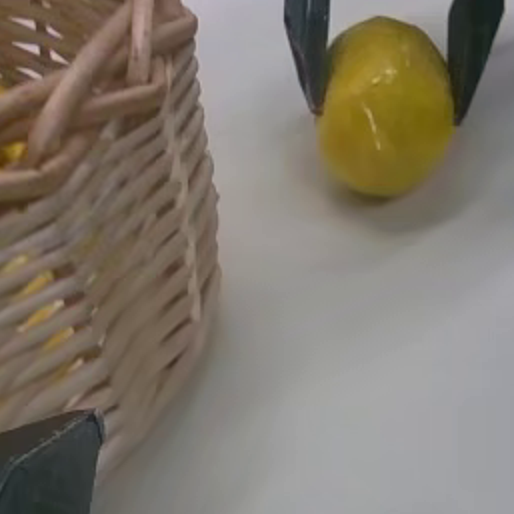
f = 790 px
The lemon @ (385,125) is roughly 4.6 cm across.
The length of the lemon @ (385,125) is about 6.6 cm.
